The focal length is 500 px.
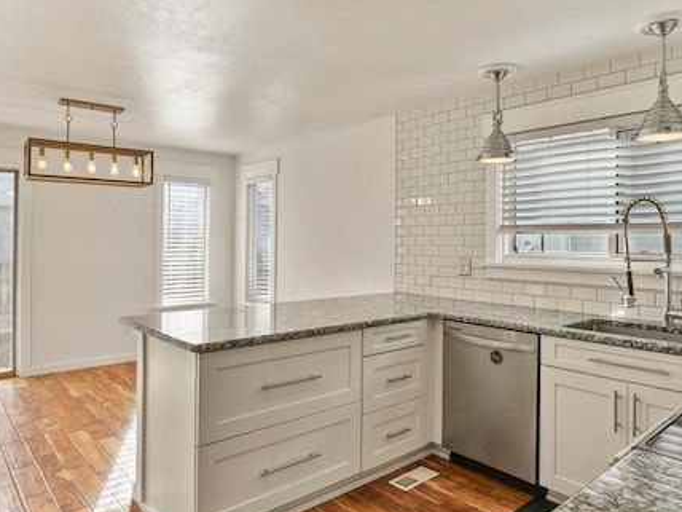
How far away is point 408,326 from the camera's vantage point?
2921 millimetres

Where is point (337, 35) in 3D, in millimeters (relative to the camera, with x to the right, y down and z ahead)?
(-19, -1142, 2561)

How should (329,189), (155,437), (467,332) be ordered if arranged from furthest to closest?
(329,189) > (467,332) > (155,437)

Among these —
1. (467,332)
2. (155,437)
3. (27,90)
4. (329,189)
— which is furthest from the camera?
(329,189)

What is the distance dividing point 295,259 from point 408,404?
2567mm

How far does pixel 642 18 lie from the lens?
228cm

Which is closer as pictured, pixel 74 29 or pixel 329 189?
pixel 74 29

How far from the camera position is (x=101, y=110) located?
157 inches

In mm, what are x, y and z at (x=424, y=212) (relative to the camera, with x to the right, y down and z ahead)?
(652, -338, 3888)

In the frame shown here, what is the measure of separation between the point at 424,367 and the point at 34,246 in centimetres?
396

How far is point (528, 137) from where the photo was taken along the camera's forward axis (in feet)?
10.7

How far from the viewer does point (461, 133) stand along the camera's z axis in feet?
11.9

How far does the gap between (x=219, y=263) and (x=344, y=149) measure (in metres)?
2.46

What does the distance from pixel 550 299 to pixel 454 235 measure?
83cm

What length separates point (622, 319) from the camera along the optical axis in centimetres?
273

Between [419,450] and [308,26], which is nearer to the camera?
[308,26]

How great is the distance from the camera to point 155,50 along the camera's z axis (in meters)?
2.76

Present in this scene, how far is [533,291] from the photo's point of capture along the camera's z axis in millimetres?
3236

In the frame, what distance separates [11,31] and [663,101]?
3.15 m

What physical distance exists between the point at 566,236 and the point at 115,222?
4.41 metres

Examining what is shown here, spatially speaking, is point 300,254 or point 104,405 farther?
point 300,254

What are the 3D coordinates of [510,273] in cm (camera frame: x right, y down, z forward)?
(113, 11, 333)

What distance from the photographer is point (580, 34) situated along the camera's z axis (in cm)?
248
